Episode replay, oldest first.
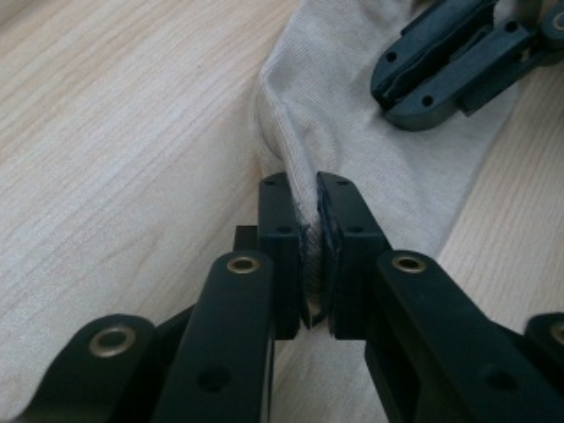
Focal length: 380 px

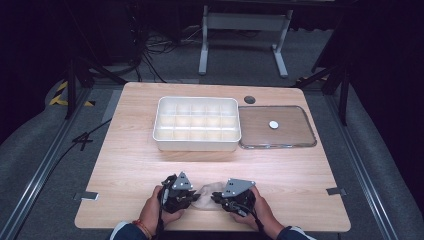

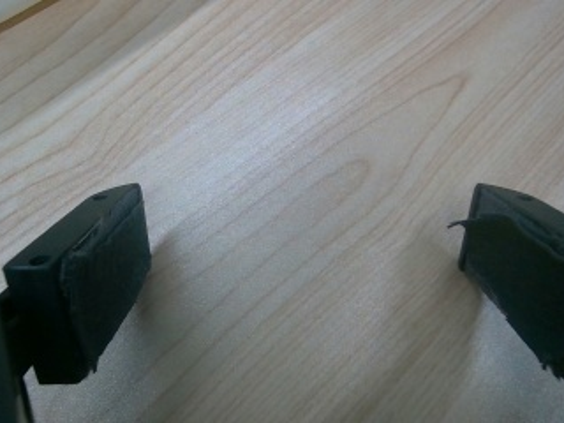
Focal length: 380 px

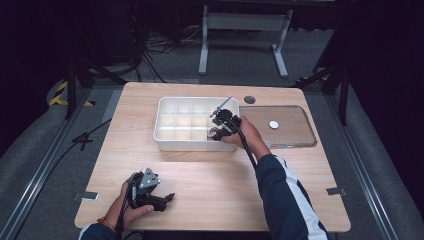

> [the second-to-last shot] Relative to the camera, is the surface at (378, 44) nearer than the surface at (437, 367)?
No
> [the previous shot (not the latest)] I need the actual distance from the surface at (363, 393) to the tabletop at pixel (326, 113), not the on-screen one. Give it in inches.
3.2 inches
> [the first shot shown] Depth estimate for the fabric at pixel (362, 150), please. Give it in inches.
4.4 inches
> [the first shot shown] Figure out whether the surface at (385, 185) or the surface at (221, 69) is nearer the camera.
The surface at (385, 185)
